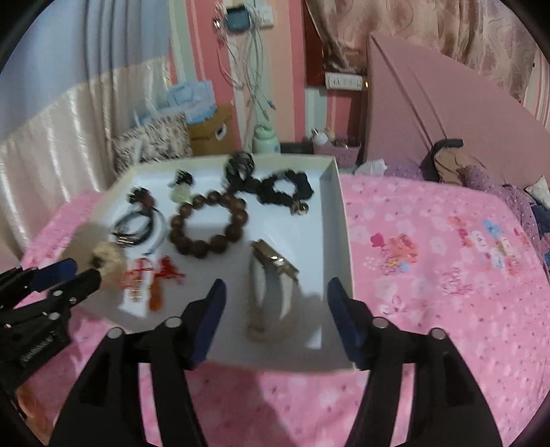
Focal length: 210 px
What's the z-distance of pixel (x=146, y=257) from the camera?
20.8 cm

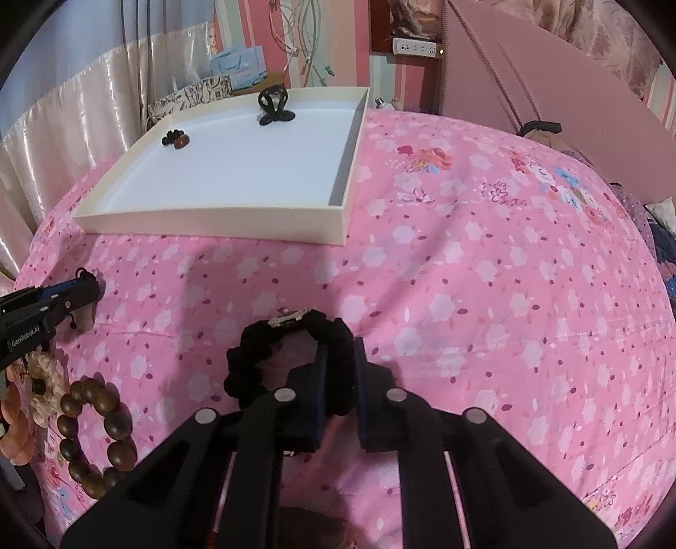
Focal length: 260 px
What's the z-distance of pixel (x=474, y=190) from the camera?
18.9 cm

